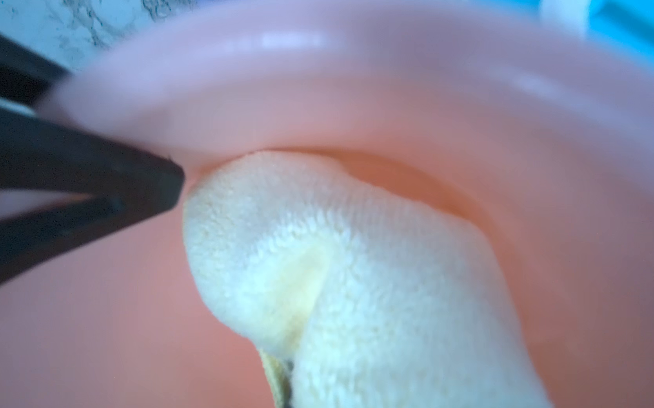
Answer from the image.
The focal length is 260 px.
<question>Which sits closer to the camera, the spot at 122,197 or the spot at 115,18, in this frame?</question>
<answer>the spot at 122,197</answer>
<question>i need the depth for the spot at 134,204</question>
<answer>roughly 2.6 inches</answer>
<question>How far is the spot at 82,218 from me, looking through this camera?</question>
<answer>roughly 2.4 inches</answer>
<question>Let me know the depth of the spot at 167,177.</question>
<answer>roughly 2.6 inches</answer>
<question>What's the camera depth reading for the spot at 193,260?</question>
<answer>roughly 3.1 inches</answer>
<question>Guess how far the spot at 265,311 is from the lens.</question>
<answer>roughly 2.8 inches</answer>
